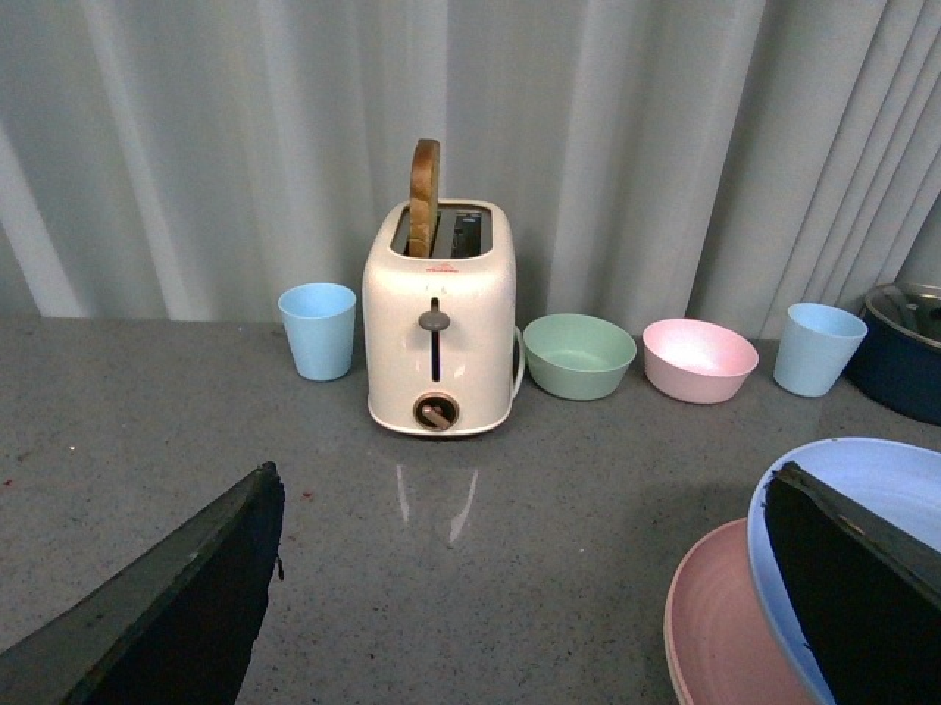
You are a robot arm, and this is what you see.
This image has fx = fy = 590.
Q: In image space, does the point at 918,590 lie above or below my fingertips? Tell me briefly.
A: The point at 918,590 appears below the fingertips in the image.
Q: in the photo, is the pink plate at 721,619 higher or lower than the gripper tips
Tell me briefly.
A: In the photo, the pink plate at 721,619 appears lower than the gripper tips.
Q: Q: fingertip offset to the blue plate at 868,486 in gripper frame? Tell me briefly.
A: 9.1 inches right, 6.7 inches down and 7.4 inches forward in the gripper frame.
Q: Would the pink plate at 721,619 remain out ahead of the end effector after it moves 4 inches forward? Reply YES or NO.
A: YES
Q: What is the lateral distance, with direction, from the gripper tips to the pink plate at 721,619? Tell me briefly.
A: I'd say 6.2 inches right.
